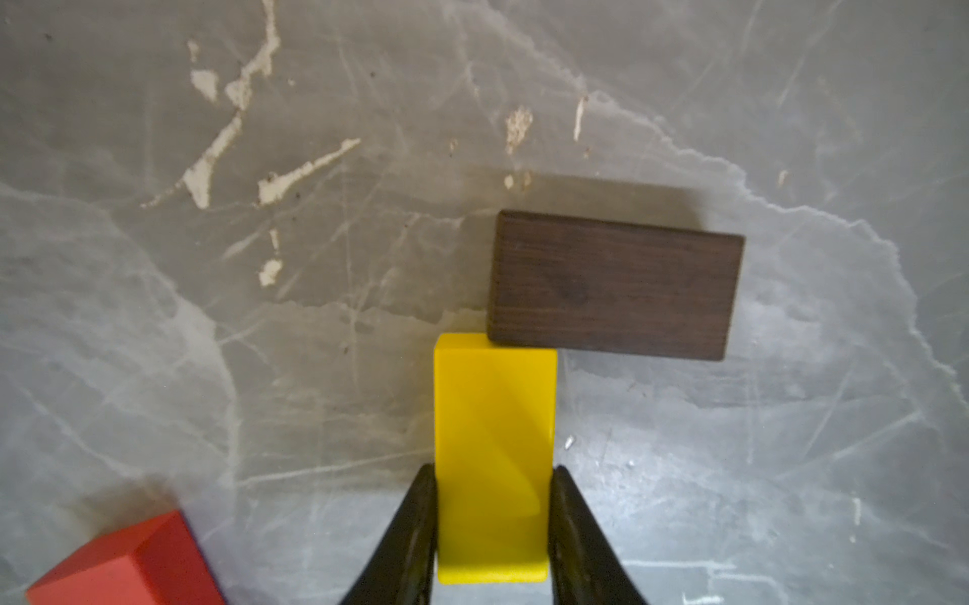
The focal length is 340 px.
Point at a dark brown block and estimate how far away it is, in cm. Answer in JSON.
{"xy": [613, 285], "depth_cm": 8.1}
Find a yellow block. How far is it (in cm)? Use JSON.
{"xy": [492, 455], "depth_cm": 8.4}
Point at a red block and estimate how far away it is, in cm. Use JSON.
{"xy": [125, 566], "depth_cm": 8.6}
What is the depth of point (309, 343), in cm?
9.4
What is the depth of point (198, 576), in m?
0.098
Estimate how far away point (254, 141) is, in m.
0.086
